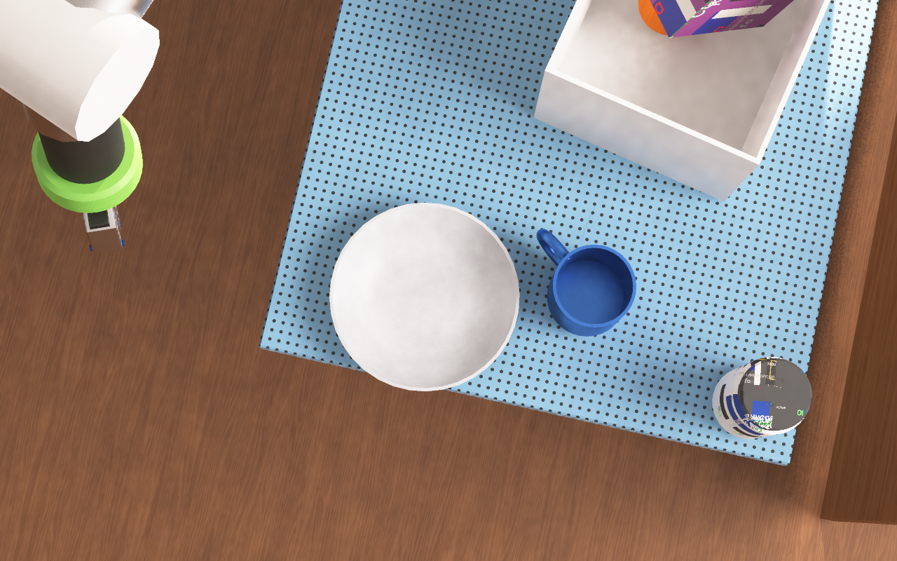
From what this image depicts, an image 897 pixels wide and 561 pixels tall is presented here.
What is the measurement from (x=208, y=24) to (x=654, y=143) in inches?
44.41

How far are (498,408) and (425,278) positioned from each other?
2.714 feet

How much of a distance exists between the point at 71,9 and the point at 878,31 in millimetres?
1724

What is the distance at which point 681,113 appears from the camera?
152.5 cm

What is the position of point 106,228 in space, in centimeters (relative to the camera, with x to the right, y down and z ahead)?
(-24.1, -3.6, 111.4)

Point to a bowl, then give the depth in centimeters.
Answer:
(424, 296), 149.9 centimeters

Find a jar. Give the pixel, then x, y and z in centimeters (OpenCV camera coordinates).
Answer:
(762, 398), at (27.0, 10.2, 135.8)

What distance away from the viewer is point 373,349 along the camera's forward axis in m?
1.48

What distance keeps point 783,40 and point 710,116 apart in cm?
10.5

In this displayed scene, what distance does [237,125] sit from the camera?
235.7 centimetres

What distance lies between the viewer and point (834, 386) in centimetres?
230.7

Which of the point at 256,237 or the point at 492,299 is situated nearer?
the point at 492,299

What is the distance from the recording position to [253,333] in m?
2.31

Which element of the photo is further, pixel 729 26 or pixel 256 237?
pixel 256 237

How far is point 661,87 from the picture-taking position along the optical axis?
1.53 metres

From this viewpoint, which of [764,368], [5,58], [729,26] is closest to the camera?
[5,58]

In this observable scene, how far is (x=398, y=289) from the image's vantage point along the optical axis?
150.0 centimetres

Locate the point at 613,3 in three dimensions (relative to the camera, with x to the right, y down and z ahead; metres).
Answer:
(0.161, -0.270, 1.540)

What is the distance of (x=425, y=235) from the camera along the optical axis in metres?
1.50
